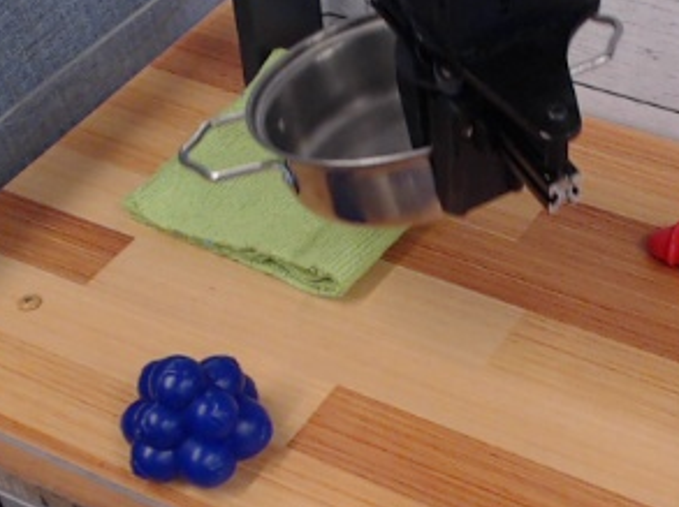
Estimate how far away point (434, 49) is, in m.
0.375
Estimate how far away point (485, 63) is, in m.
0.368
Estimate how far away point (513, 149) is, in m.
0.379
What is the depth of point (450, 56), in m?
0.371
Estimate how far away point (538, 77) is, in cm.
36.4
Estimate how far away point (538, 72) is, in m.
0.365
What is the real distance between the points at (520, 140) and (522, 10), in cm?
3.4
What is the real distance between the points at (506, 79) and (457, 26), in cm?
1.8
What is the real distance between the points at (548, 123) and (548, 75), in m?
0.018
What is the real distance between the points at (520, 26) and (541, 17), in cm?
0.7
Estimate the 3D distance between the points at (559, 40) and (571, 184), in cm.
3.8
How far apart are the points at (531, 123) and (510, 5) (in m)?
0.034
